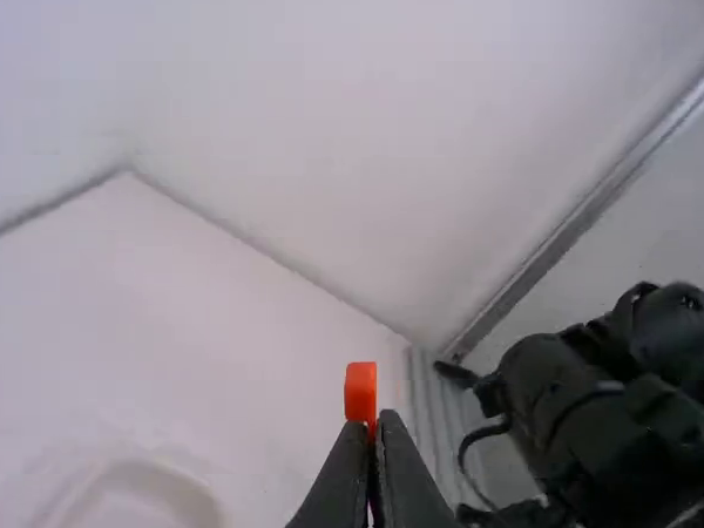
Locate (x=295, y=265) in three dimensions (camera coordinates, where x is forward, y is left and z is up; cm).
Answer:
(100.1, 12.2, -0.4)

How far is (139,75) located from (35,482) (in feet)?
2.114

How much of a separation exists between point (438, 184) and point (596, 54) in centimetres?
35.4

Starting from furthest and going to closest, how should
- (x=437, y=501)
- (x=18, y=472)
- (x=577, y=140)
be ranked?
(x=577, y=140), (x=18, y=472), (x=437, y=501)

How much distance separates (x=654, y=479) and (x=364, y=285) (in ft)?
2.768

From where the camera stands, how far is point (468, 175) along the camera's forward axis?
893mm

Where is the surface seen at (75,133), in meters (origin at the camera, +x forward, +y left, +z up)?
(0.698, 0.412, 0.195)

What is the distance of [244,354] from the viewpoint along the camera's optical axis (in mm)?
705

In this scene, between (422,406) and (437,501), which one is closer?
(437,501)

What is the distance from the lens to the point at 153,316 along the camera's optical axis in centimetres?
65.7

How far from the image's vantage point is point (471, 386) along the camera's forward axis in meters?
0.960

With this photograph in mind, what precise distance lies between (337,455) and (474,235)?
0.912 meters

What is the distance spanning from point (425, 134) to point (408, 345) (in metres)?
0.465

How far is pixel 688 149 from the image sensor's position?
2.688 ft

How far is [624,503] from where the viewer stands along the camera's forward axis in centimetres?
17.4

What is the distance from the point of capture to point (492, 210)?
36.18 inches

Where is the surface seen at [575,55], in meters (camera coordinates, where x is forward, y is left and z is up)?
(0.791, -0.394, 0.367)

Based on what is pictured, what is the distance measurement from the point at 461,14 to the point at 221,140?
494 mm

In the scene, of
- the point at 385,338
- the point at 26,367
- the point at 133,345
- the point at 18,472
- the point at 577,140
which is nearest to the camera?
the point at 18,472

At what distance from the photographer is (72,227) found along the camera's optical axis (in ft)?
2.312

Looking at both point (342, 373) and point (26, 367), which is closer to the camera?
point (26, 367)

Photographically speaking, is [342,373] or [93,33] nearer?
[93,33]

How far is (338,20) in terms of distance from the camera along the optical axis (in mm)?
797
